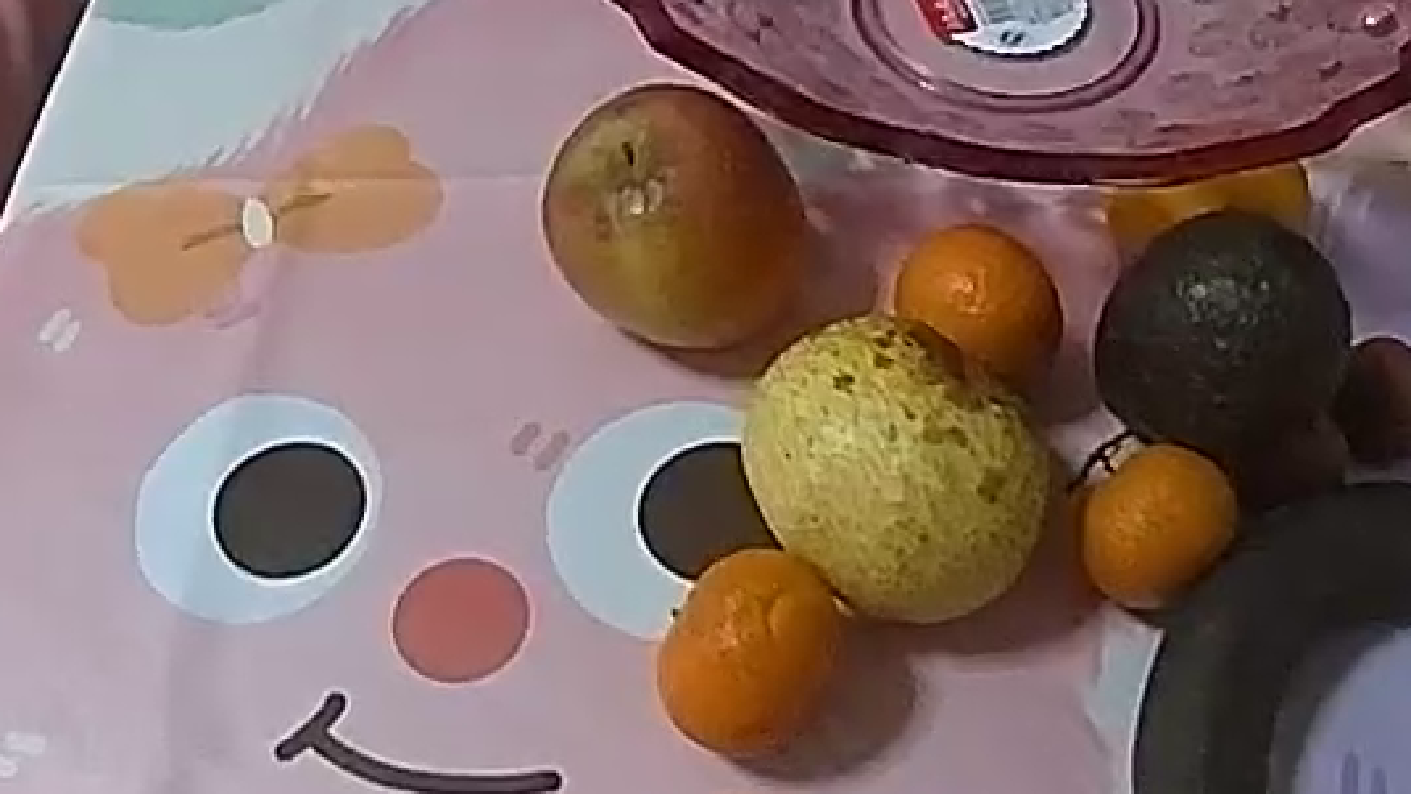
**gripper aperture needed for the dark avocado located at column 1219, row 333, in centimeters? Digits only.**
5.7

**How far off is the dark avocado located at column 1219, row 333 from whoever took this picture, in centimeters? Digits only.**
35.0

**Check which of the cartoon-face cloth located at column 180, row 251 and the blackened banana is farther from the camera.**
cartoon-face cloth

